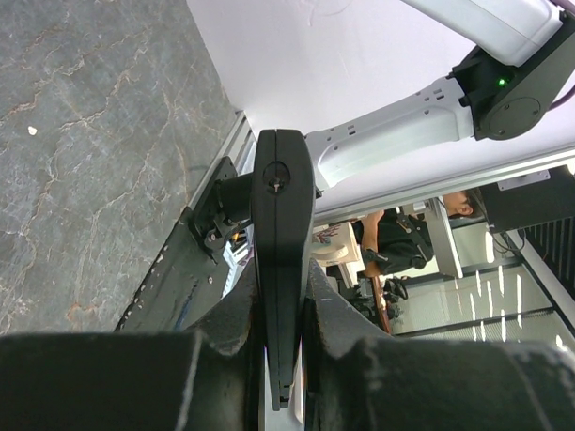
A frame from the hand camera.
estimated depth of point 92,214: 29.9 cm
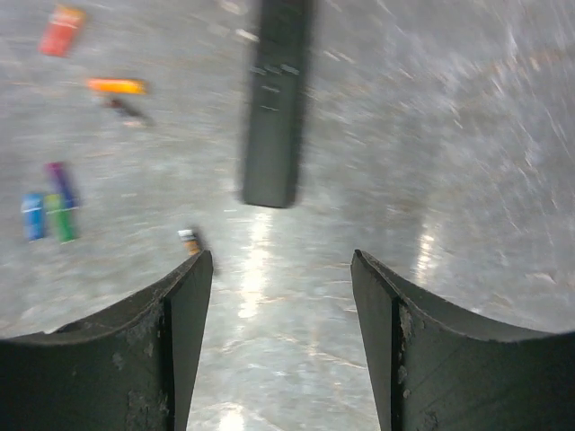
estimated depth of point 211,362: 27.8 cm
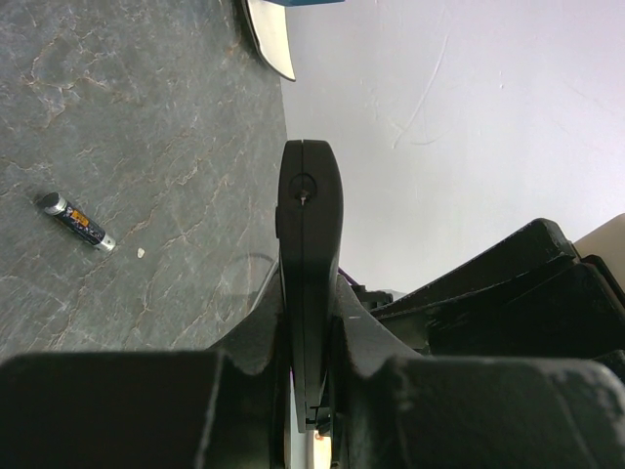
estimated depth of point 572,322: 15.7 cm
